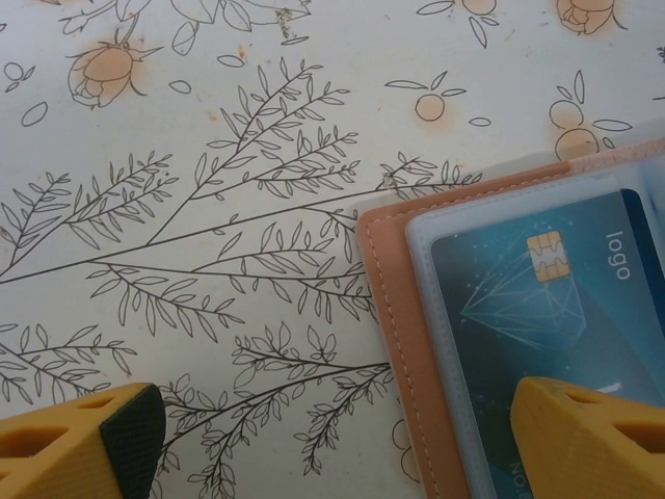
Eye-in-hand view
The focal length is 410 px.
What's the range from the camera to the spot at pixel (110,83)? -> Estimated at 0.112 m.
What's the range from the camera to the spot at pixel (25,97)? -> Estimated at 0.111 m.
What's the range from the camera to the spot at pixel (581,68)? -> Estimated at 0.118 m.
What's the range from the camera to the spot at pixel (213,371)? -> Estimated at 0.104 m.
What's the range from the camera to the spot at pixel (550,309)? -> Estimated at 0.098 m.
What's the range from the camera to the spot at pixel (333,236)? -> Estimated at 0.109 m.
